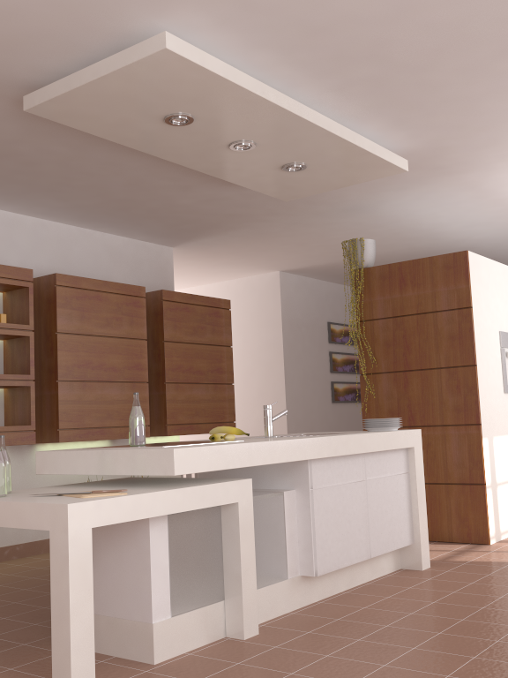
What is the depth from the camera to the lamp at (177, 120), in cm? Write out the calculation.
Edge pixels: (164, 119), (193, 119)
Physical size across the view: about 14.4 cm
Apparent size = 193 - 164 = 29 px
Focal length: about 780 px
Distance = focal length * physical size / apparent size = 780 * 14.4 / 29 = 387.3 cm
